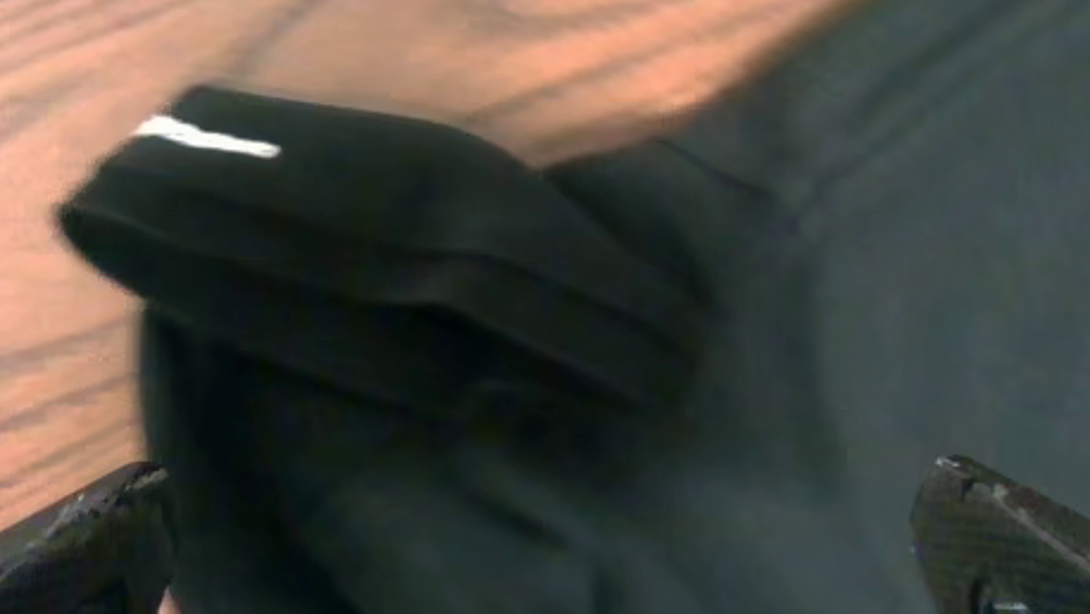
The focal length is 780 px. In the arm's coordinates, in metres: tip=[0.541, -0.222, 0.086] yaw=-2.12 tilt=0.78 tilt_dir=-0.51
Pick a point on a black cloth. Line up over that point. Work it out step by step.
Black cloth: pixel (560, 401)
Spot straight below the gripper: (555, 495)
Gap right in the image ≈ 0.001 m
Gap up in the image ≈ 0.022 m
Image right, in the arm's axes = (cos(yaw), sin(yaw)) = (cos(-2.12), sin(-2.12)) = (-0.522, -0.853)
Image up, in the arm's axes = (-sin(yaw), cos(yaw)) = (0.853, -0.522)
Move = gap right × image right + gap up × image up = 0.001 × (-0.522, -0.853) + 0.022 × (0.853, -0.522) = (0.018, -0.012) m
Goal = tip + move = (0.541, -0.222) + (0.018, -0.012) = (0.559, -0.234) m
Distance to move = √(0.018² + (-0.012)²) = 0.022 m
Lined up before the move (within 0.02 m)? 0.022 ≥ 0.02, so no
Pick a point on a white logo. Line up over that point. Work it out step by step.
White logo: pixel (158, 127)
Spot straight below the gripper: (555, 495)
Gap right in the image ≈ -0.109 m
Gap up in the image ≈ 0.093 m
Image right, in the arm's axes = (cos(yaw), sin(yaw)) = (cos(-2.12), sin(-2.12)) = (-0.522, -0.853)
Image up, in the arm's axes = (-sin(yaw), cos(yaw)) = (0.853, -0.522)
Move = gap right × image right + gap up × image up = -0.109 × (-0.522, -0.853) + 0.093 × (0.853, -0.522) = (0.136, 0.044) m
Goal = tip + move = (0.541, -0.222) + (0.136, 0.044) = (0.677, -0.178) m
Distance to move = √(0.136² + 0.044²) = 0.143 m
Lined up before the move (within 0.02 m)? 0.143 ≥ 0.02, so no
